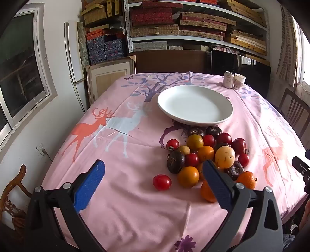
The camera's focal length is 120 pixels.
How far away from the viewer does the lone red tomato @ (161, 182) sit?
The photo places the lone red tomato @ (161, 182) at a depth of 180 mm.
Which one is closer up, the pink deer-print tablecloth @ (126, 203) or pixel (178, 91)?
Of the pink deer-print tablecloth @ (126, 203) and pixel (178, 91), the lower depth value goes to the pink deer-print tablecloth @ (126, 203).
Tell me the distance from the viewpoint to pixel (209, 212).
The estimated depth of pixel (209, 212) from the camera is 138 mm.
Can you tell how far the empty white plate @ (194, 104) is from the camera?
The distance from the camera to the empty white plate @ (194, 104) is 400 mm.
